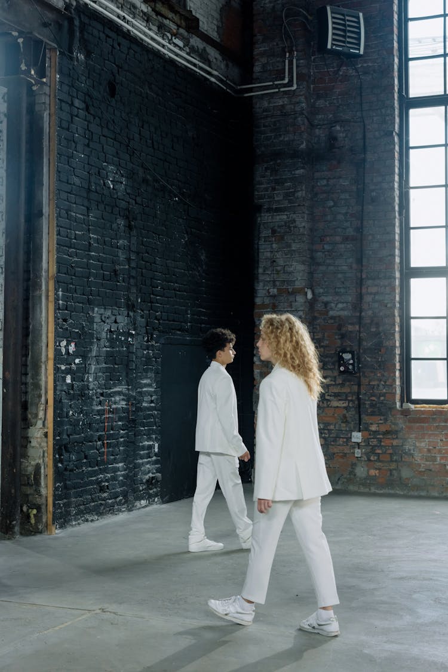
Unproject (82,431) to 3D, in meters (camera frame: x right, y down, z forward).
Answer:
(-1.16, 0.78, 6.50)

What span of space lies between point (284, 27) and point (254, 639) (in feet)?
23.1

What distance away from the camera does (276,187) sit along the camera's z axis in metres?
8.86

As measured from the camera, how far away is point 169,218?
779 centimetres

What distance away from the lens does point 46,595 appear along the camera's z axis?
445cm

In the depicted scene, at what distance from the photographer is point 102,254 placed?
6793 millimetres

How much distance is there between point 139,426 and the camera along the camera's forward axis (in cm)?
724

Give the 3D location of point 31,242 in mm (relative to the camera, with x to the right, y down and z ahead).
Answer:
(-1511, -736, 6242)

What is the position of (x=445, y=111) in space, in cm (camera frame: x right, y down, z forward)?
(243, -245, 870)

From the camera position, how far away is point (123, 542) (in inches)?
232

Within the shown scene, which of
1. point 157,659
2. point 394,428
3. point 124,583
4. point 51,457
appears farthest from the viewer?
point 394,428

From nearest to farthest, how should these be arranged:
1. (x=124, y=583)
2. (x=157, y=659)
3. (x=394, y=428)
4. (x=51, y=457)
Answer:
1. (x=157, y=659)
2. (x=124, y=583)
3. (x=51, y=457)
4. (x=394, y=428)

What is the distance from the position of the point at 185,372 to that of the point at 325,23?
4.06 meters

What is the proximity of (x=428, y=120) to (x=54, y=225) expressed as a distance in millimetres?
4633

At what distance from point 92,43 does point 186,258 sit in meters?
2.28

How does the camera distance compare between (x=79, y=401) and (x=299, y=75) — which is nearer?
(x=79, y=401)

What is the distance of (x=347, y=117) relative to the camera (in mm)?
8727

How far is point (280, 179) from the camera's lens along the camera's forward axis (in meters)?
8.84

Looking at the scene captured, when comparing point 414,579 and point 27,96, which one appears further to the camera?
point 27,96

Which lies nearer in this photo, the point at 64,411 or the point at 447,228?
the point at 64,411

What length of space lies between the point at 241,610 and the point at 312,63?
673 centimetres

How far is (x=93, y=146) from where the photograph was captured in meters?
6.73

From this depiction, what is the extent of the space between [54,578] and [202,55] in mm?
5758
